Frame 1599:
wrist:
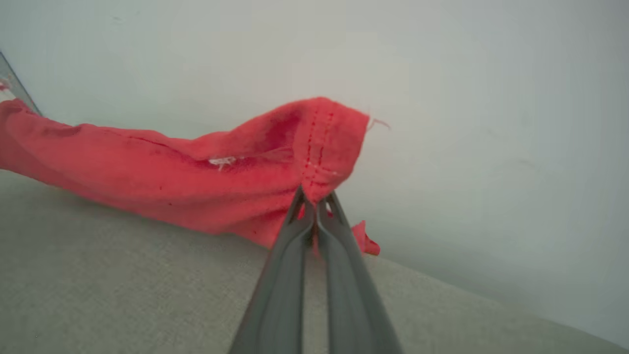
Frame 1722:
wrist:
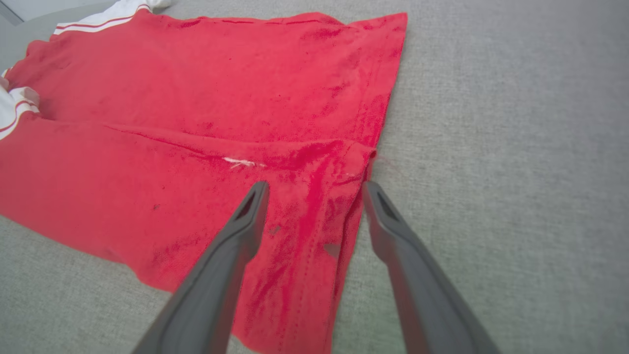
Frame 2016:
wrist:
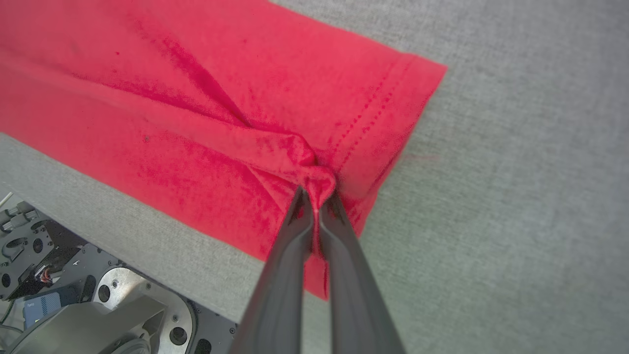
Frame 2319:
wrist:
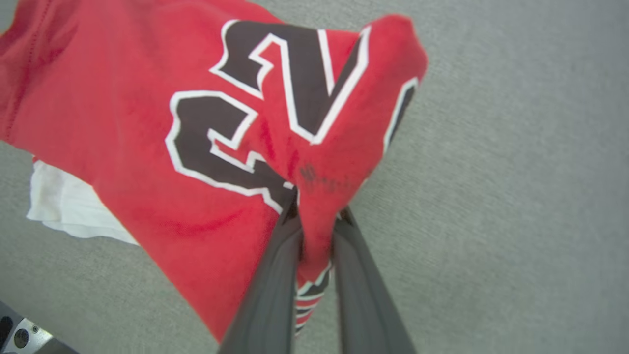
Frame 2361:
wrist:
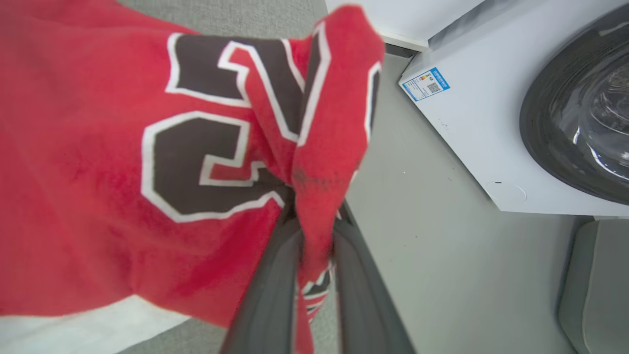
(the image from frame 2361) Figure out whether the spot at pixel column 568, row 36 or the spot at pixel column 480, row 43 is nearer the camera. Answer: spot at pixel column 568, row 36
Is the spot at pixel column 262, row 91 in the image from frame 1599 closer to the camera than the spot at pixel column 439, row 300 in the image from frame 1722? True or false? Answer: False
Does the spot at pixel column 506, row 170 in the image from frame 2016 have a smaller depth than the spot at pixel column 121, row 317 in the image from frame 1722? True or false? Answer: True
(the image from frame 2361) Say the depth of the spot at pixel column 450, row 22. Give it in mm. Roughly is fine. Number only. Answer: 629
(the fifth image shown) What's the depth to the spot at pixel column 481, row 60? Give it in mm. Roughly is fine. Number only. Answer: 513
